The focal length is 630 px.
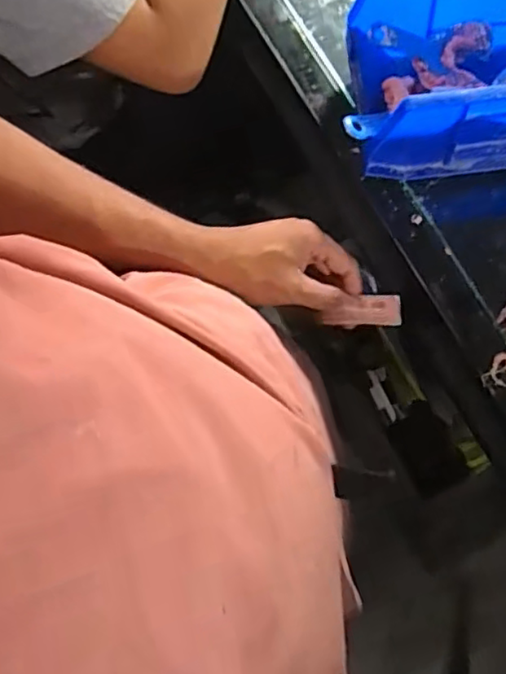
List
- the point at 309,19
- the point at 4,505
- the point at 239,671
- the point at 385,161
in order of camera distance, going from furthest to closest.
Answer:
the point at 309,19
the point at 385,161
the point at 239,671
the point at 4,505

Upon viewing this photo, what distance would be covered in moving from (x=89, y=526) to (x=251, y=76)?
0.686 meters

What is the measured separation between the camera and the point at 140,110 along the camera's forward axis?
800mm

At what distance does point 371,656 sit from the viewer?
3.854 ft

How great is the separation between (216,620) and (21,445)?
0.094 meters

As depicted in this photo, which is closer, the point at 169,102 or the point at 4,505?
the point at 4,505

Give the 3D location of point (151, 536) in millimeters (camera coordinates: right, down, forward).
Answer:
(-30, 61, 208)

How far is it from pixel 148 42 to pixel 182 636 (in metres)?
0.465

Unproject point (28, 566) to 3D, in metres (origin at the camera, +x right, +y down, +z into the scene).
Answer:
(-0.054, 0.056, 0.172)

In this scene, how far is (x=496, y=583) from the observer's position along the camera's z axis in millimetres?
1107

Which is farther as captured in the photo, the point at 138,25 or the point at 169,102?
the point at 169,102

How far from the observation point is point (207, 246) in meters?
0.463

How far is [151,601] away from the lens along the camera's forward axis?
0.204m

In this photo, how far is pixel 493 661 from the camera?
105.4cm

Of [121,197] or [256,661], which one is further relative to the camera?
[121,197]

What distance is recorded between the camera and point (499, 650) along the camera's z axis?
1.056m

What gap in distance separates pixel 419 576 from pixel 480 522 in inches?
6.09

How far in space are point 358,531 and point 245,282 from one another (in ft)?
3.053

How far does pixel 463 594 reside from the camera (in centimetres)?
113.6

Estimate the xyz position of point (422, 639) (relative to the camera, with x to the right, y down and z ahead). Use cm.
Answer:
(30.8, 53.5, 114.1)

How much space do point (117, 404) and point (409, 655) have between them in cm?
111.6

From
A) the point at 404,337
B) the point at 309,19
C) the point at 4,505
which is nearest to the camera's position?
the point at 4,505

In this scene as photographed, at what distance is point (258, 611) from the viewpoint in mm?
242
